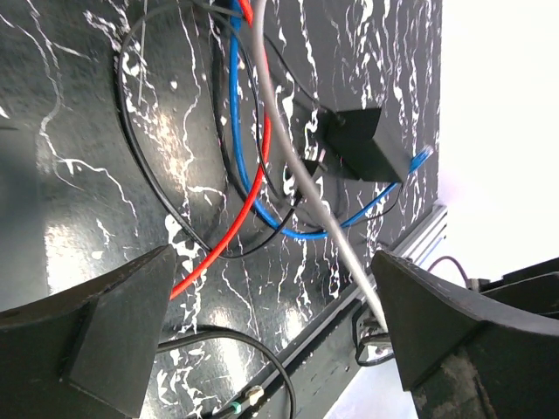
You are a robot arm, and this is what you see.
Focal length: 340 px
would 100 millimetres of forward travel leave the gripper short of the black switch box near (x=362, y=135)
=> yep
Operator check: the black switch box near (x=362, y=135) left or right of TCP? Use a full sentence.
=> With the gripper as reference, the black switch box near (x=362, y=135) sits to the right.
